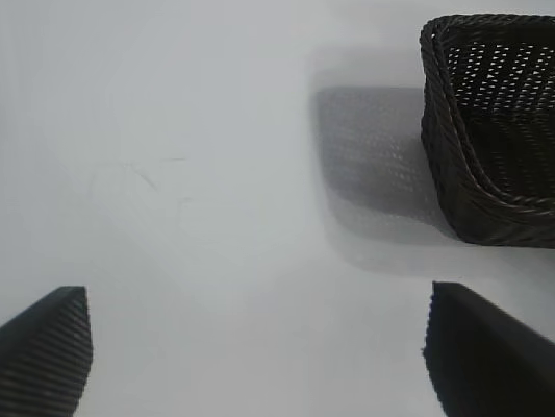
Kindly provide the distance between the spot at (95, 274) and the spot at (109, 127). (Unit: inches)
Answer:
around 5.9 inches
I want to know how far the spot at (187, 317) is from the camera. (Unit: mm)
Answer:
around 373 millimeters
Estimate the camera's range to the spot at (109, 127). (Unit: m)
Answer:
around 0.475 meters
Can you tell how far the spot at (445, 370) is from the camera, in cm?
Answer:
around 11.8 centimeters
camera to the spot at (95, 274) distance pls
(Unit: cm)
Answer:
around 38.6 centimeters
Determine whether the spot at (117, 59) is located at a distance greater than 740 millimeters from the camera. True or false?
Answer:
false
